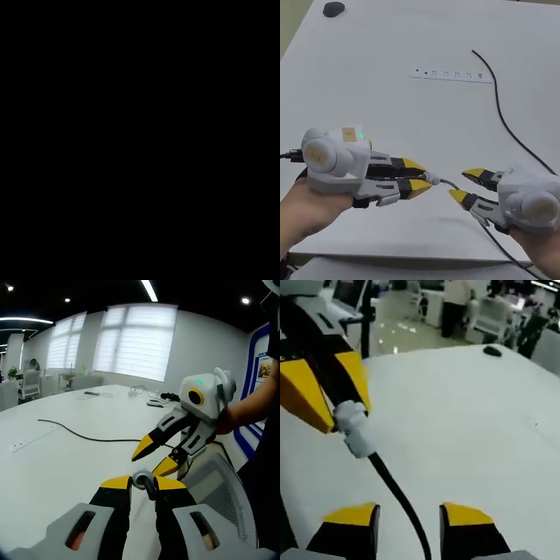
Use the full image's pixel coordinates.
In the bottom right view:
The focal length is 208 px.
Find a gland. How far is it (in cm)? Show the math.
Pixel: (353, 431)
Endpoints: (346, 401), (361, 458)
Size in the image = sqrt((361 - 346)**2 + (458 - 401)**2) = 59 px
Actual size ~ 3.4 cm
Depth = focal length * actual size / size in the image = 208 * 3.4 / 59 = 12.0 cm
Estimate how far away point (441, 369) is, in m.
0.693
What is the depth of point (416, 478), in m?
0.330
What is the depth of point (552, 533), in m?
0.235
